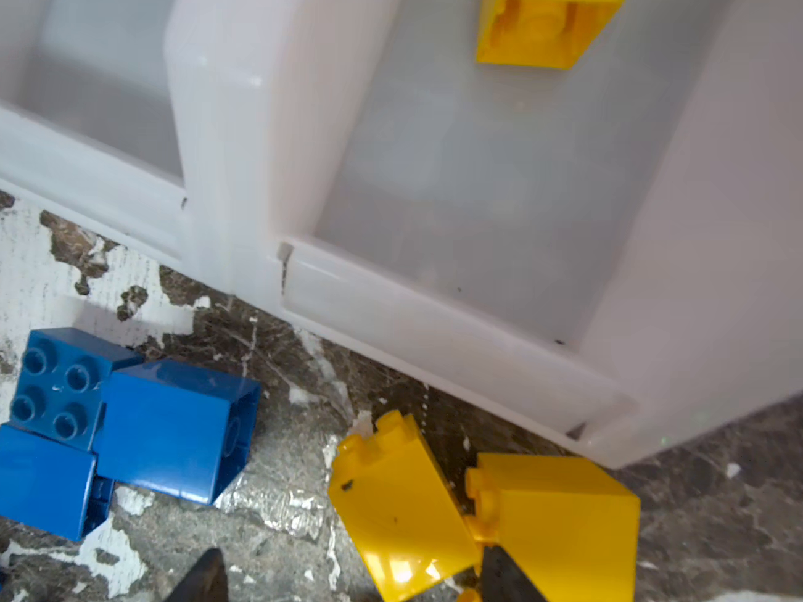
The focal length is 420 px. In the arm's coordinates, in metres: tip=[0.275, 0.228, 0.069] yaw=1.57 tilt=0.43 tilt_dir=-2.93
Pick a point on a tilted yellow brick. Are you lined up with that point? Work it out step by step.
Tilted yellow brick: pixel (397, 521)
Where the gripper would land: (357, 510)
Error right in the image ≈ 0.012 m
Error up in the image ≈ -0.002 m
Image right, in the arm's axes = (cos(yaw), sin(yaw)) = (cos(1.57), sin(1.57)) = (0.001, 1.000)
Image up, in the arm's axes = (-sin(yaw), cos(yaw)) = (-1.000, 0.001)
Move = error right × image right + error up × image up = 0.012 × (0.001, 1.000) + (-0.002) × (-1.000, 0.001) = (0.002, 0.012) m
New position = tip + move = (0.275, 0.228) + (0.002, 0.012) = (0.277, 0.240) m
Length of the move = √(0.002² + 0.012²) = 0.012 m
Lined up (within 0.02 m)? 0.012 < 0.02, so yes
